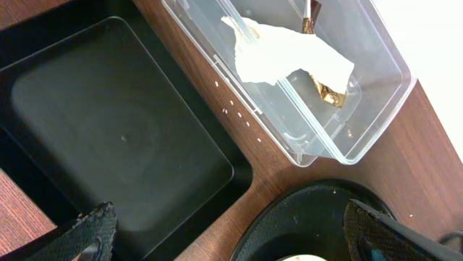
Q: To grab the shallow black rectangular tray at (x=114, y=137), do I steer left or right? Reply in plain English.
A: Going by the photo, left.
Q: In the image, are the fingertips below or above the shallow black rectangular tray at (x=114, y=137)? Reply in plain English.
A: The fingertips appear below the shallow black rectangular tray at (x=114, y=137) in the image.
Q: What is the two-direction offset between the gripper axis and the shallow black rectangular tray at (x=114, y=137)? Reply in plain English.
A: Move 13.6 cm to the left and 5.4 cm down.
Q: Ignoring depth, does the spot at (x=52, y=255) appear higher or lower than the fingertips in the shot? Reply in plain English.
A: In the shot, the spot at (x=52, y=255) appears lower than the fingertips.
